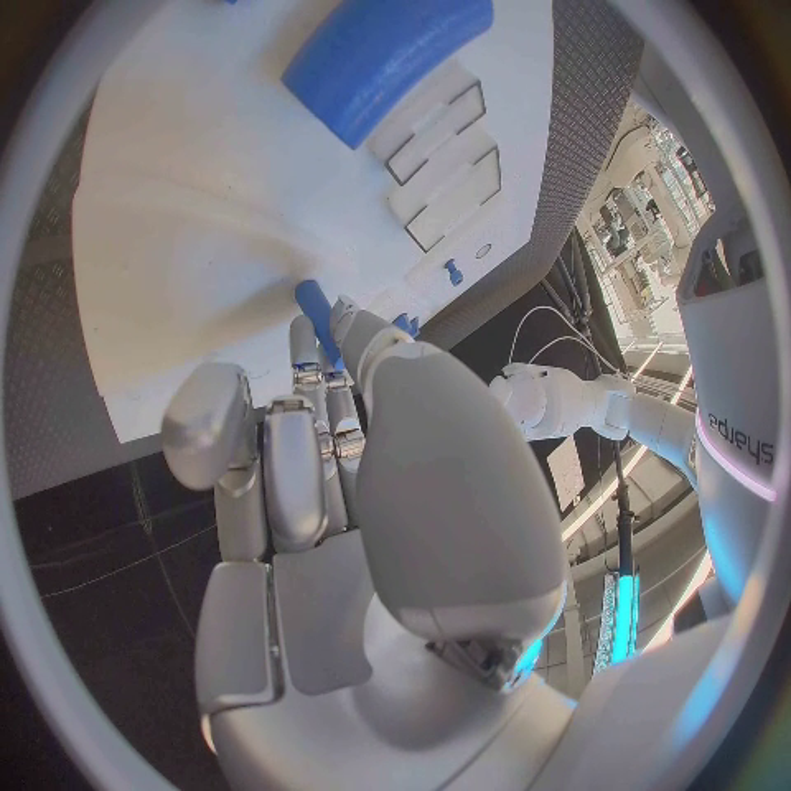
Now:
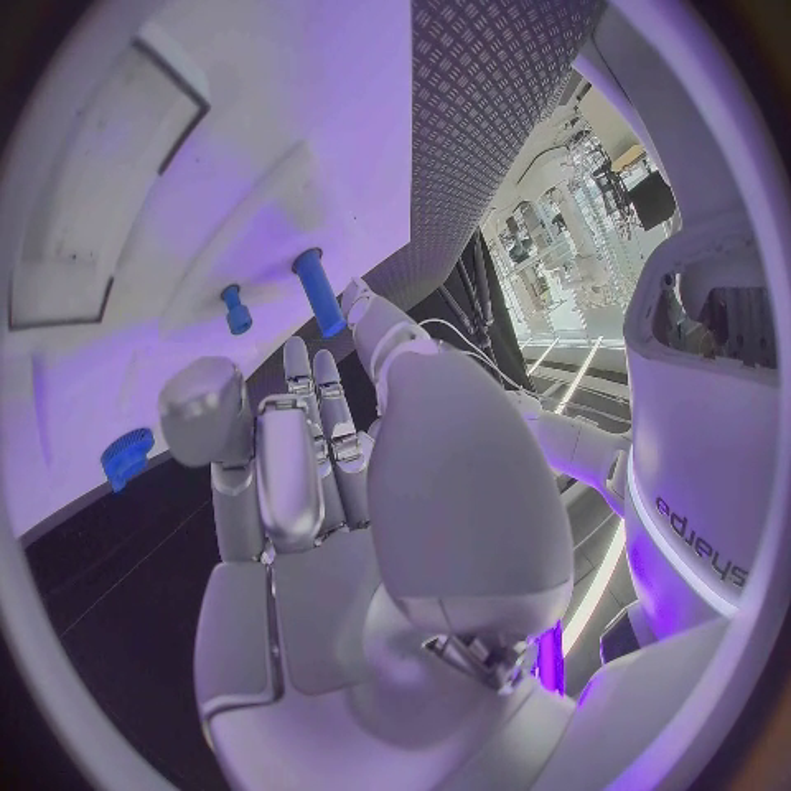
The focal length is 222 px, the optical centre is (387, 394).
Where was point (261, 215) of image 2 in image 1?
[475, 222]
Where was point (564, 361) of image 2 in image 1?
[670, 371]
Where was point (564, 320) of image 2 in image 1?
[667, 321]
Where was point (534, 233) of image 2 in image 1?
[630, 222]
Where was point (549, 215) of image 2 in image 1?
[642, 201]
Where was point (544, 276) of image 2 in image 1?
[644, 270]
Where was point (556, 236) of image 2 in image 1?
[651, 224]
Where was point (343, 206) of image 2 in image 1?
[503, 220]
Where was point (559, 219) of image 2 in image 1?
[652, 206]
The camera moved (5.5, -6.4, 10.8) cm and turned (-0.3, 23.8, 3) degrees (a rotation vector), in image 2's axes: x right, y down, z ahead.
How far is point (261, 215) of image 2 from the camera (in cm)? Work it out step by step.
Same point in image 1: (475, 222)
Lens distortion: too large to triangulate
Depth by eye ~ 7.8 cm
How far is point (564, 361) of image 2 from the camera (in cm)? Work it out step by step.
Same point in image 1: (670, 371)
Lens distortion: too large to triangulate
Depth by eye ~ 330.0 cm
